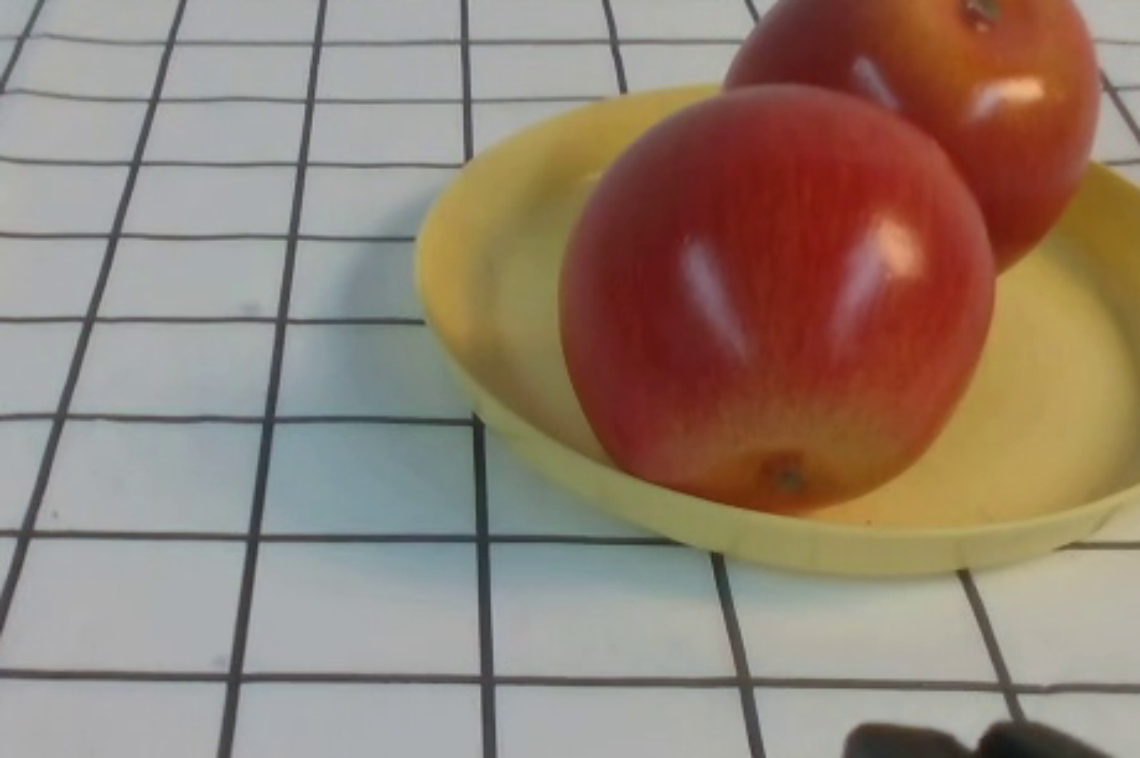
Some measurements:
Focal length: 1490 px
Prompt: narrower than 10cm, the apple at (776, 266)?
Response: Yes

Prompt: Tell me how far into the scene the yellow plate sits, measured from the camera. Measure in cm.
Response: 32.8cm

